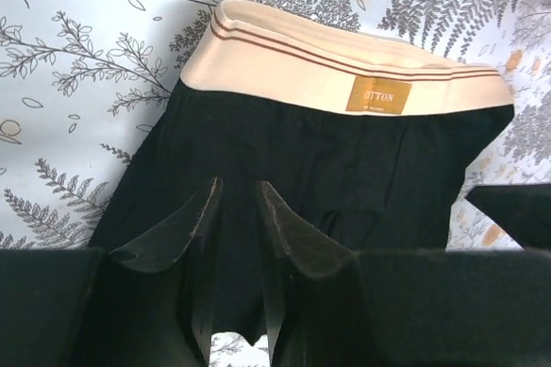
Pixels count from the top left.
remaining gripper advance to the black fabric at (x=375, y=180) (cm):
7.8
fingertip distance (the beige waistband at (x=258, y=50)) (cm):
7.5
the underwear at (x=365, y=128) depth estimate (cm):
25.9
